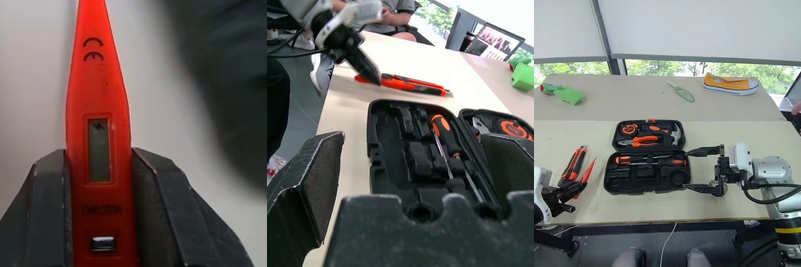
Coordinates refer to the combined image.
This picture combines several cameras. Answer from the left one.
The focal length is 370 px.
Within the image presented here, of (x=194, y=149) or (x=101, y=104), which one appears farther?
(x=194, y=149)

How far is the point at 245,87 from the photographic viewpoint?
0.451ft

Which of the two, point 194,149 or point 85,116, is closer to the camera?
point 85,116

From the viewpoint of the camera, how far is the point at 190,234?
6.5cm

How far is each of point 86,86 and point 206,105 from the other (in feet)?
0.207

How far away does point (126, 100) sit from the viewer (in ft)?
0.314

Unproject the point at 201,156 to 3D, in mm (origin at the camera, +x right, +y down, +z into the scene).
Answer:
(23, 8, 136)

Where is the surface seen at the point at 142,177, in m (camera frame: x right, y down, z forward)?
(0.002, 0.010, 0.083)

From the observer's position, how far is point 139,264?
0.083m

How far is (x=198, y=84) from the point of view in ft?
0.482

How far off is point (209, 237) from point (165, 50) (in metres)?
0.097

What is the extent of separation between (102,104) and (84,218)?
28 millimetres

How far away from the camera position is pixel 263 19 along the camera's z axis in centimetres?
14.9

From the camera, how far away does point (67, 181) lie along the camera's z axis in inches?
3.06

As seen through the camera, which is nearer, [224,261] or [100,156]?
[224,261]

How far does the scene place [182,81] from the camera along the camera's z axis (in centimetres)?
14.6

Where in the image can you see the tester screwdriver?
[98,152]
